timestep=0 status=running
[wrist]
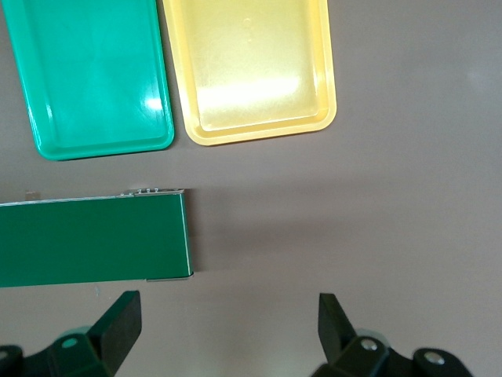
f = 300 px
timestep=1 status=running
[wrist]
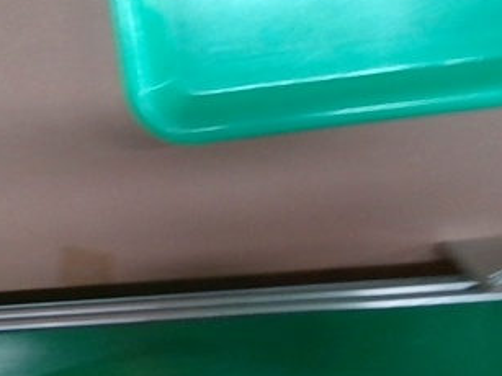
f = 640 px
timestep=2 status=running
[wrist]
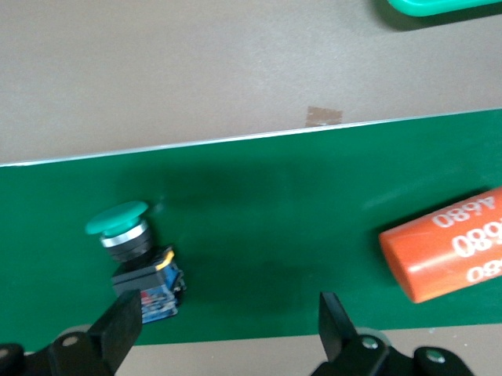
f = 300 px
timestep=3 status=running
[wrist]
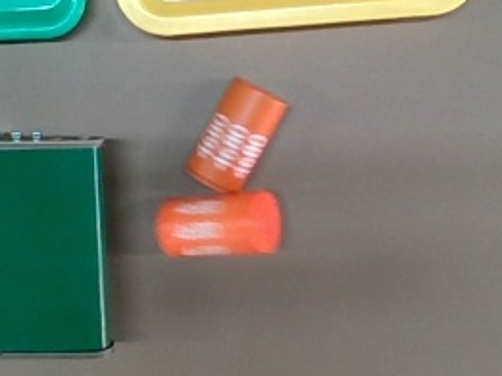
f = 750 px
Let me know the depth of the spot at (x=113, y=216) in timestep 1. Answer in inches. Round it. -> Roughly 13 inches.
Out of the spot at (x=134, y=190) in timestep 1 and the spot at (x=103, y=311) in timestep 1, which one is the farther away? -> The spot at (x=134, y=190) in timestep 1, I'd say.
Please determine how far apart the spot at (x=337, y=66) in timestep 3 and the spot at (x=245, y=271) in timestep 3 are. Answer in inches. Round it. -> 7 inches
